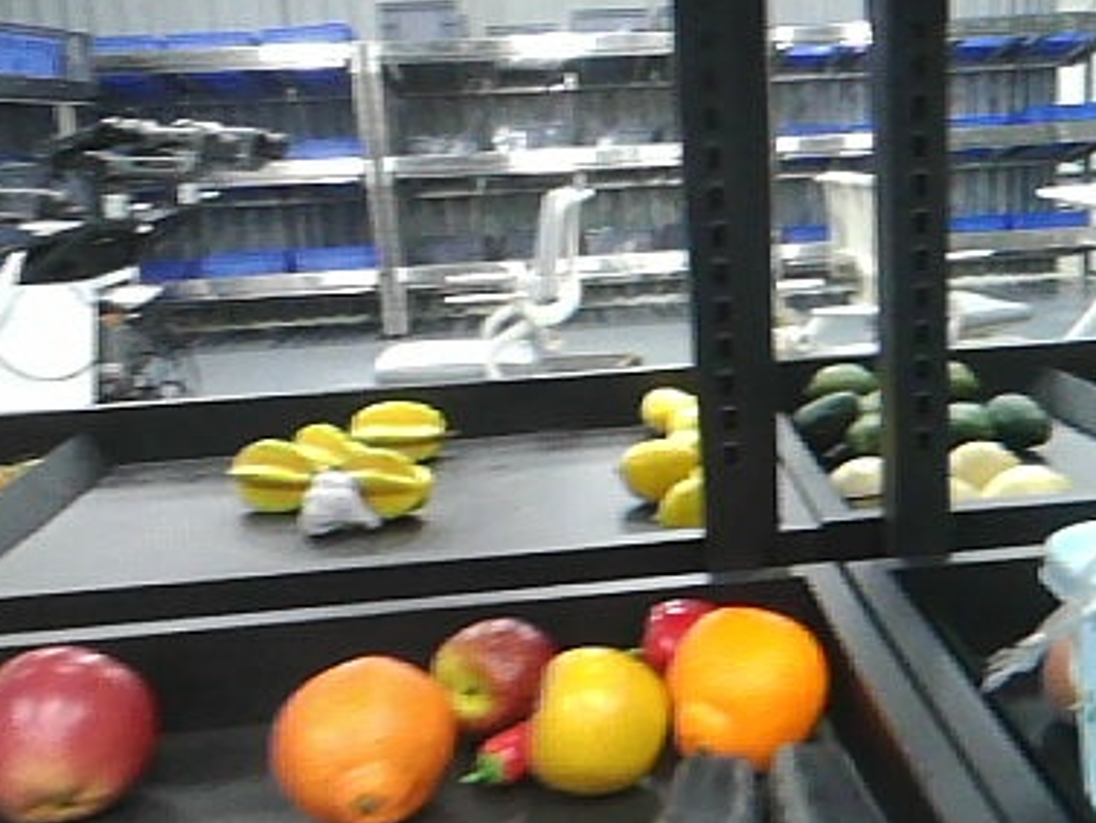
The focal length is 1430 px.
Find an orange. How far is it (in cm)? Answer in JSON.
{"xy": [364, 737], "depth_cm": 75.8}
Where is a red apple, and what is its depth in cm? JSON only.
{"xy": [492, 658], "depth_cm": 86.6}
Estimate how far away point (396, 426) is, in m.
1.60
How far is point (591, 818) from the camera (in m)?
0.79
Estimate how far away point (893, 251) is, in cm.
93.8
